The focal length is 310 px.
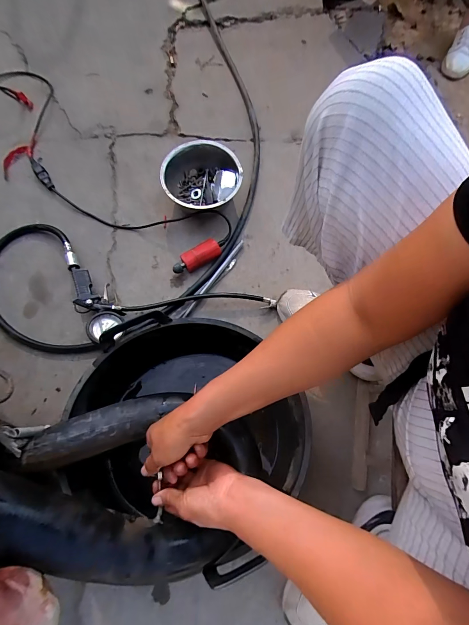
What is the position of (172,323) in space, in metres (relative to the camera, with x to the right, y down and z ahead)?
(-0.106, 0.018, 0.531)

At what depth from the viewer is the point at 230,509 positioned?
0.360 m

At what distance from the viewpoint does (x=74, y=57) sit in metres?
0.859

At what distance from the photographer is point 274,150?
0.814 m

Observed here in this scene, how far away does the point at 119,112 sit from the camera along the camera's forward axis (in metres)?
0.801

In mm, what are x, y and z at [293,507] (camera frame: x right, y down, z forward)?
(64, 213, 337)

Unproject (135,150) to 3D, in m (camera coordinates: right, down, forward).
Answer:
(-0.256, -0.421, 0.804)

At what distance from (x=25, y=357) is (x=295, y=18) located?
136.5 cm

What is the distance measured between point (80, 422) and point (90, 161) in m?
0.650

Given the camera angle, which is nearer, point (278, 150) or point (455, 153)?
point (455, 153)

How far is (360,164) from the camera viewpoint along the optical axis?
28.8cm

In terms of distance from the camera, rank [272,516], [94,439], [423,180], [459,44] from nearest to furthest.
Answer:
[423,180], [272,516], [94,439], [459,44]

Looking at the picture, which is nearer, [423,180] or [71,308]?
[423,180]

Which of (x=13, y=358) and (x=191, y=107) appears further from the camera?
(x=191, y=107)

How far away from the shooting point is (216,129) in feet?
2.669

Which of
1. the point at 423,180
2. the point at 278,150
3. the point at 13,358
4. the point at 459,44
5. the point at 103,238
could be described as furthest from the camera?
the point at 459,44

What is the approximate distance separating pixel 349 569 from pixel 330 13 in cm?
157.3

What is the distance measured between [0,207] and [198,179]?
49.6cm

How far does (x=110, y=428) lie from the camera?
1.515ft

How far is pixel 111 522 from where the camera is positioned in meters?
0.370

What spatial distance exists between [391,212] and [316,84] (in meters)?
0.981

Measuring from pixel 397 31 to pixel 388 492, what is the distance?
4.872 ft

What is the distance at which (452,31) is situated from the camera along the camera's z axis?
1.093 m
